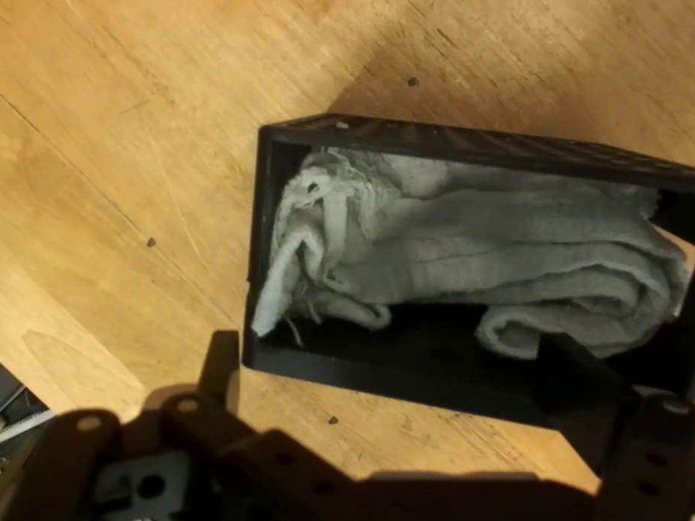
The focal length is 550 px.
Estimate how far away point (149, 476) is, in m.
0.112
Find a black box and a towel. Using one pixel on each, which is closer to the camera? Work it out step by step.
Black box: at (373, 369), depth ≈ 17.4 cm
Towel: at (478, 242), depth ≈ 19.6 cm
Compare the depths: 17.4 < 19.6
Closer: black box
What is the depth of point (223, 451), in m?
0.093
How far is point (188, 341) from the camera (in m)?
0.345
